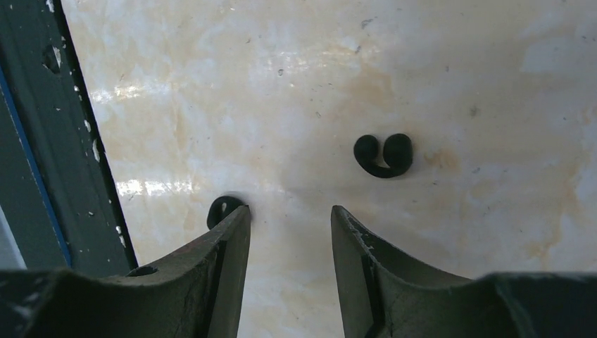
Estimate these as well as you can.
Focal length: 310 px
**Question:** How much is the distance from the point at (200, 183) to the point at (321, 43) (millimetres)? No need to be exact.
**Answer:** about 108 mm

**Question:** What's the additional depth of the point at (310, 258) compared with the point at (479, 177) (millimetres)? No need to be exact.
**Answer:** about 40 mm

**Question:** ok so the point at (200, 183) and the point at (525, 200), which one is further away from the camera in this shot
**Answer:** the point at (200, 183)

